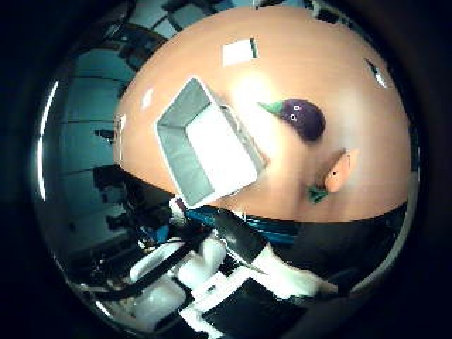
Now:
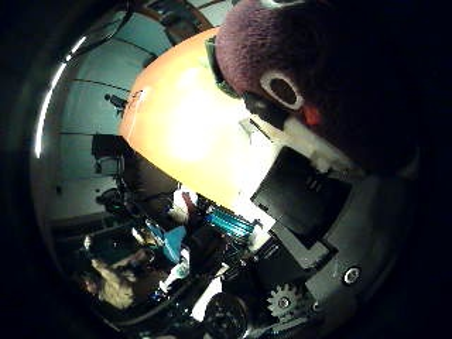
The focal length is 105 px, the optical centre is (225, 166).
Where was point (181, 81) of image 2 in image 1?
[144, 103]
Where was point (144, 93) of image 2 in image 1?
[124, 121]
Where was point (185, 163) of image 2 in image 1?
[156, 169]
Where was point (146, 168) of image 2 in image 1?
[145, 189]
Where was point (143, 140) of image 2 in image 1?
[131, 162]
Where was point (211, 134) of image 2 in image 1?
hidden
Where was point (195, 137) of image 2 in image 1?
[158, 146]
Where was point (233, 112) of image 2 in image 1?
hidden
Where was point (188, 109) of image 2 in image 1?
[151, 125]
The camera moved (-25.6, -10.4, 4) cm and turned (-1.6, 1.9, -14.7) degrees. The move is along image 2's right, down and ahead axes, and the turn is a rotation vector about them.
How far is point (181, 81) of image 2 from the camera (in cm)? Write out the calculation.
Same point in image 1: (144, 103)
Lens distortion: too large to triangulate
Depth ≈ 65.8 cm
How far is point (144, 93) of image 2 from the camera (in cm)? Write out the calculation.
Same point in image 1: (124, 121)
Lens distortion: too large to triangulate
Depth ≈ 100.3 cm
